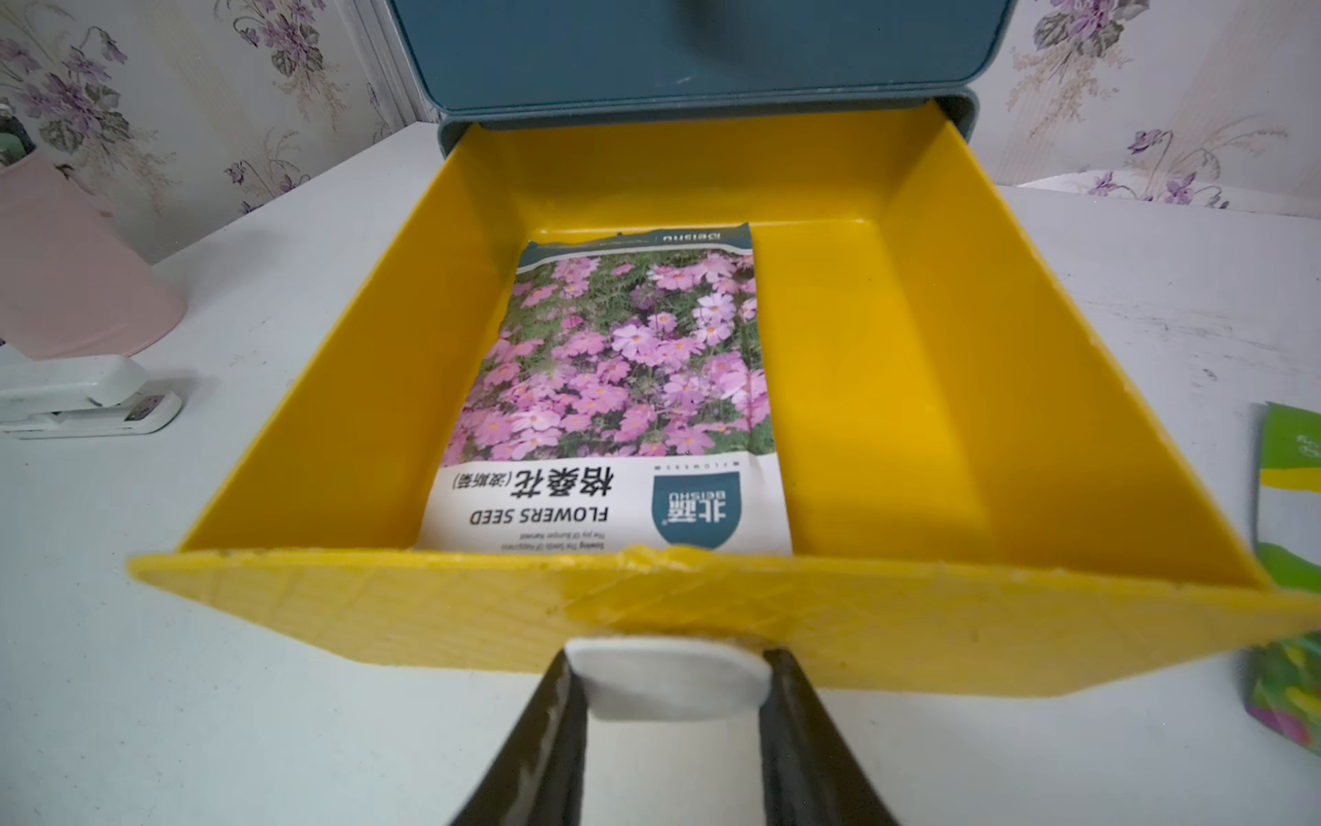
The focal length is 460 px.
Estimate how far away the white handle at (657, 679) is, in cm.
8.4
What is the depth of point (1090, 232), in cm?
35.9
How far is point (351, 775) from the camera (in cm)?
17.0
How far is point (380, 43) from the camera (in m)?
0.605
